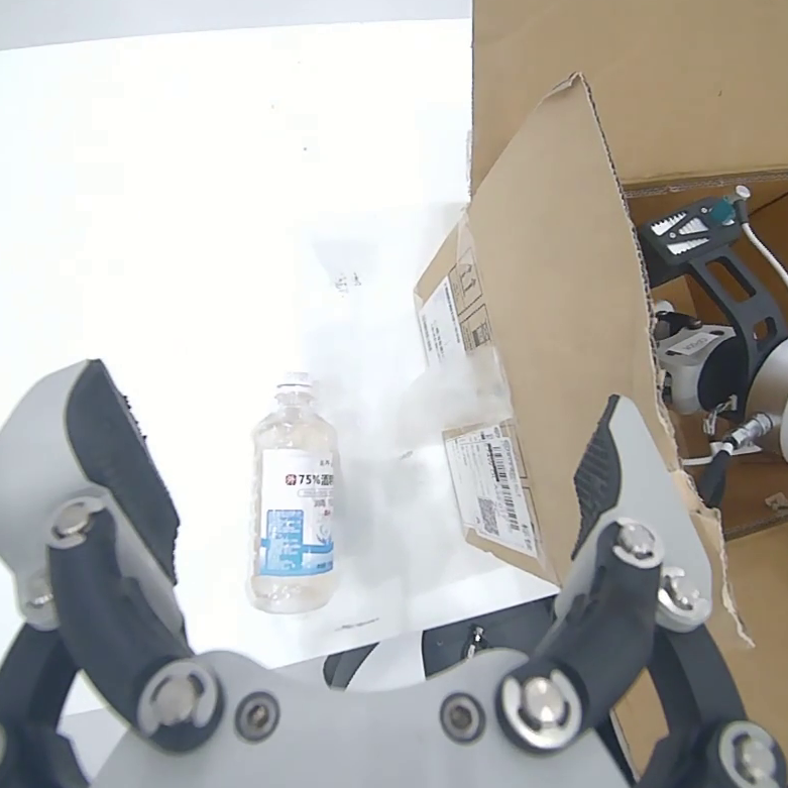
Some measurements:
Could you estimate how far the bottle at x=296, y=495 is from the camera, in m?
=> 0.354 m
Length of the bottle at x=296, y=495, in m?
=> 0.184 m
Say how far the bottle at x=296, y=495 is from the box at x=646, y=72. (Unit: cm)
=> 35.8 cm
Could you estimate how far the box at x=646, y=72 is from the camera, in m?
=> 0.280 m
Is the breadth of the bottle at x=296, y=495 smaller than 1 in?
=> No
